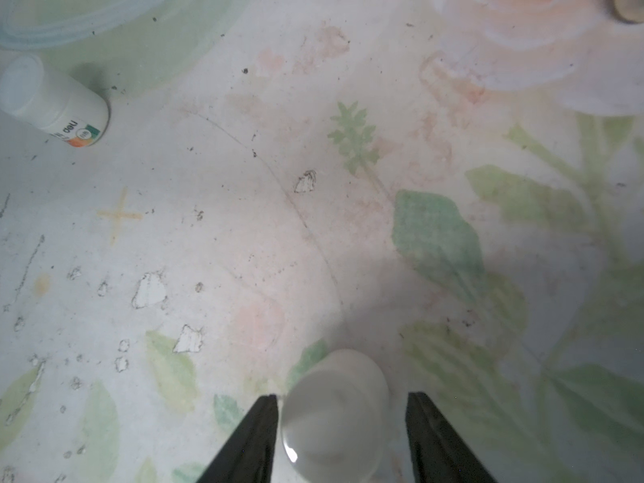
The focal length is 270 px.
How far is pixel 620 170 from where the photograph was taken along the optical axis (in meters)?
0.101

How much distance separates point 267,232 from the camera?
136 millimetres

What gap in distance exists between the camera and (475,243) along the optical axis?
0.360 ft

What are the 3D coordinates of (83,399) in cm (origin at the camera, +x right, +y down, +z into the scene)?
(-12.4, 7.7, 14.5)

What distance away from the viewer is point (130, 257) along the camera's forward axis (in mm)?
154

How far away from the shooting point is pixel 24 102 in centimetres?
15.0

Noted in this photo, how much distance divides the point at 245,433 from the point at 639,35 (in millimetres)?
202

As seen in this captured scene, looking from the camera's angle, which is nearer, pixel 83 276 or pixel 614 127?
pixel 614 127

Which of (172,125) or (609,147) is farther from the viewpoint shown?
(172,125)

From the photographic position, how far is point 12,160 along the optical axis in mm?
195

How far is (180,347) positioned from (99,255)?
7.4 cm

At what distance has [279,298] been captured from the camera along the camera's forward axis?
0.127 meters

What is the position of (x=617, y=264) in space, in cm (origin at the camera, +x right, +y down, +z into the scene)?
(11.0, 0.8, 9.5)

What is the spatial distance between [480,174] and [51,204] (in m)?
0.244

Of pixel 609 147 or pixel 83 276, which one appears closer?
pixel 609 147

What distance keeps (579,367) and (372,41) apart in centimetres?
16.1

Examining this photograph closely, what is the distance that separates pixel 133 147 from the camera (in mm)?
169

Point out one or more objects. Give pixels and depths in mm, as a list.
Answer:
- white paint can (335, 418): 84 mm
